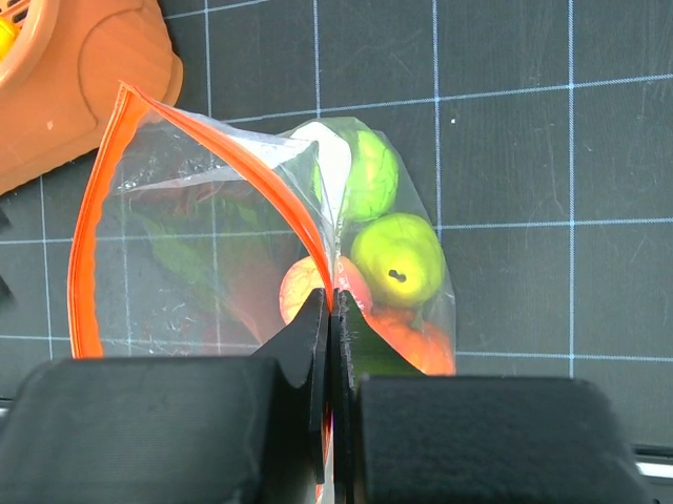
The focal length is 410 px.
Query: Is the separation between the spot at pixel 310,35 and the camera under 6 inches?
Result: Nope
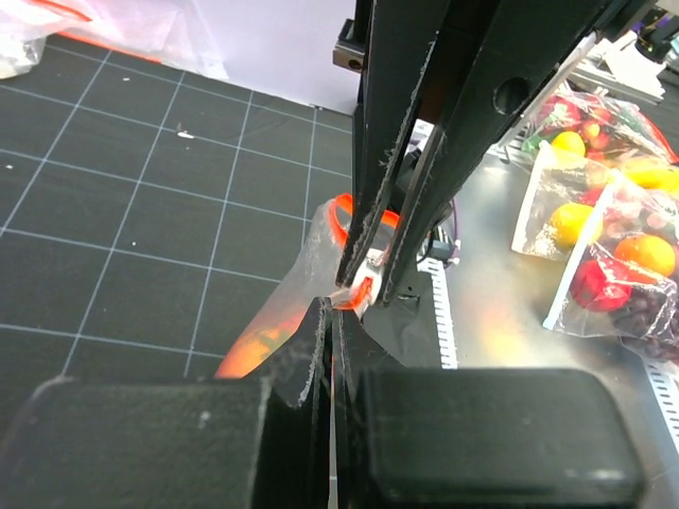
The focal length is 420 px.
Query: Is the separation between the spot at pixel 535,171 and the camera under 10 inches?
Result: Nope
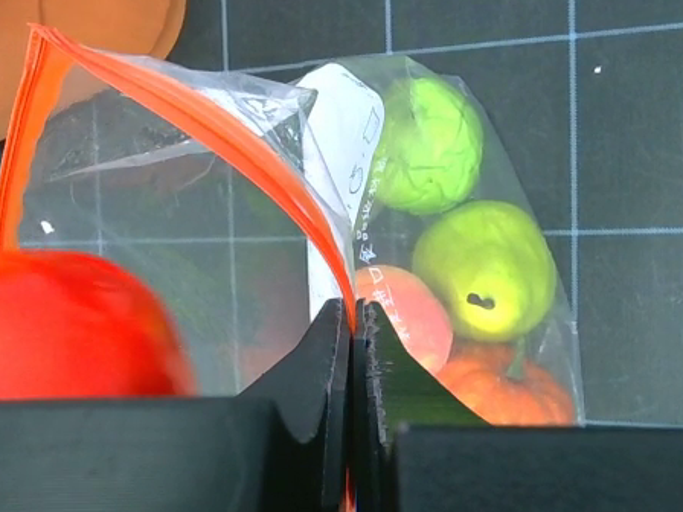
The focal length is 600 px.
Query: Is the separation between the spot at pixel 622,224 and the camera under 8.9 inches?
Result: Nope
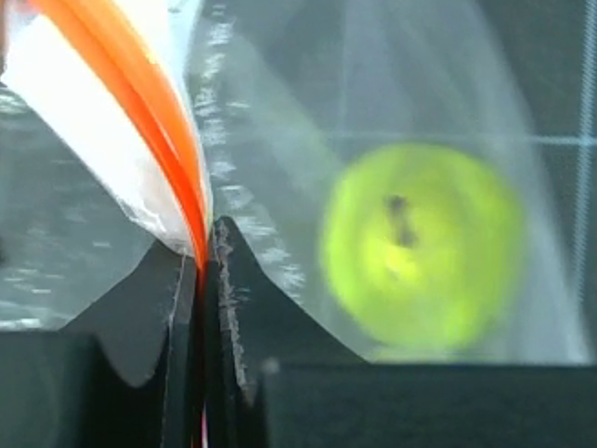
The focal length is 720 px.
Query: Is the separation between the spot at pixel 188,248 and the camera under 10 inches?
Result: Yep
